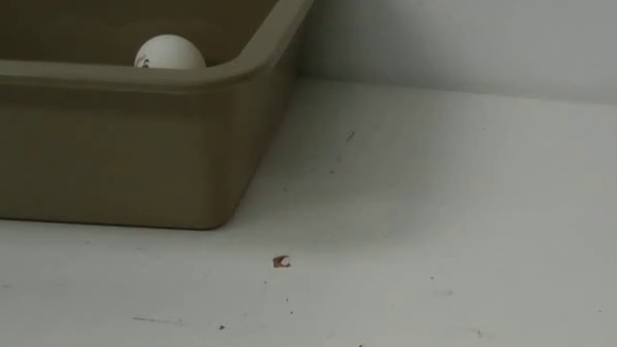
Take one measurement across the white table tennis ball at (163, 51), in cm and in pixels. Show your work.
Real size ≈ 3.4 cm
Edges: (138, 51), (198, 51)
Size in pixels = 198 − 138 = 60 px
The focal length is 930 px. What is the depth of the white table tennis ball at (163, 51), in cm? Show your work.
Depth = focal length × real size / size in pixels = 930 × 3.4 / 60 = 52.7 cm
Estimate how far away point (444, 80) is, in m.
0.588
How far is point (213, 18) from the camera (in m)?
0.562
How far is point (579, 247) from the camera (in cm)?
44.1
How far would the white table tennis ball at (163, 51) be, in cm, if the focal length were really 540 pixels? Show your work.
Depth = focal length × real size / size in pixels = 540 × 3.4 / 60 = 30.6 cm
